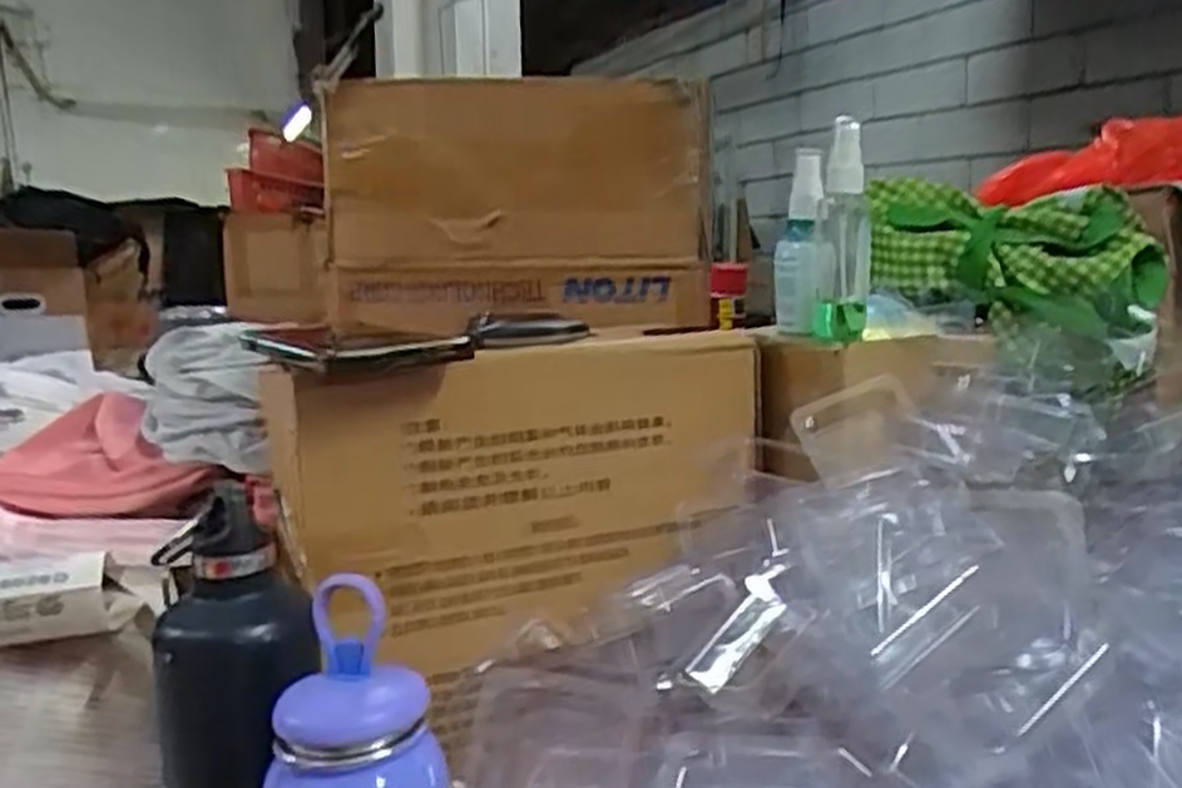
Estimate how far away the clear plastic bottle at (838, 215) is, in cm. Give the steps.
Edge pixels: (848, 116), (839, 343)
True size: about 14.4 cm
Size in pixels = sqrt((848 - 839)^2 + (343 - 116)^2) = 227 px
Focal length: about 970 px
Distance = focal length * true size / size in pixels = 970 * 14.4 / 227 = 61.5 cm
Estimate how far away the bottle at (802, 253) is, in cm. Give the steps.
Edge pixels: (803, 147), (792, 334)
True size: about 12.6 cm
Size in pixels = sqrt((803 - 792)^2 + (334 - 147)^2) = 187 px
Distance = focal length * true size / size in pixels = 970 * 12.6 / 187 = 65.4 cm
